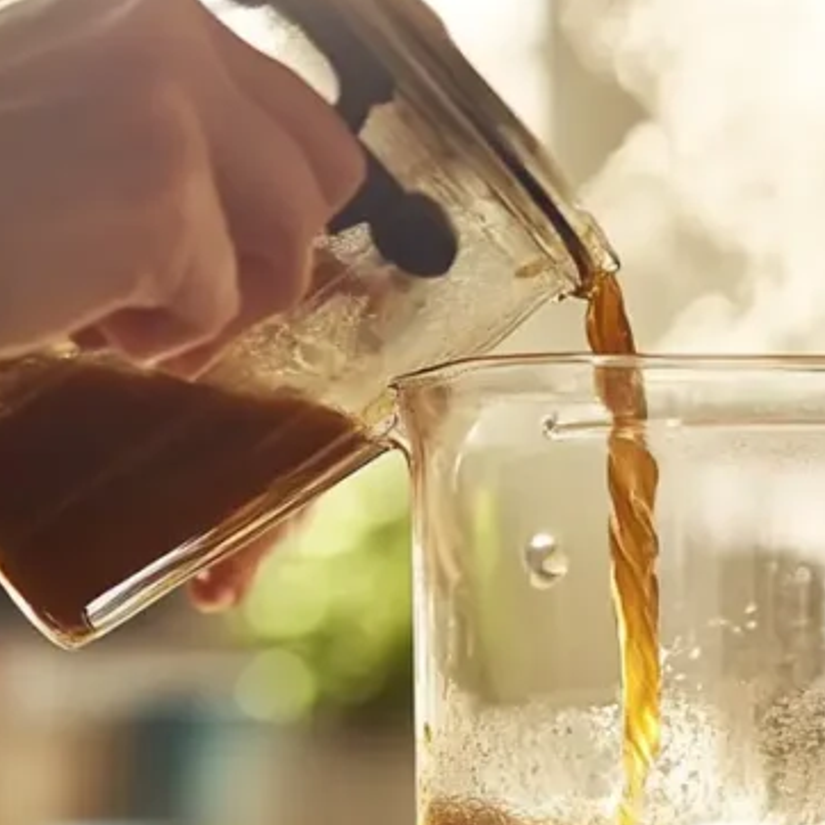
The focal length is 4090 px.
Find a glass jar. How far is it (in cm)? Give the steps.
Position in the image: (306, 377)
Edges: (19, 600), (466, 62)
Size in pixels = sqrt((466 - 19)^2 + (600 - 62)^2) = 699 px
Real size ≈ 13.3 cm
Depth = focal length * real size / size in pixels = 4090 * 13.3 / 699 = 77.8 cm
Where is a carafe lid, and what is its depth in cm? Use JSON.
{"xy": [384, 71], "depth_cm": 74.5}
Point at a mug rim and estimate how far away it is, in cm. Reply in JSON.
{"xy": [719, 368], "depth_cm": 72.1}
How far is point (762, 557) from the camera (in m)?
0.73
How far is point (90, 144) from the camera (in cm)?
70.0
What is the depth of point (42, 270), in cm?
69.9
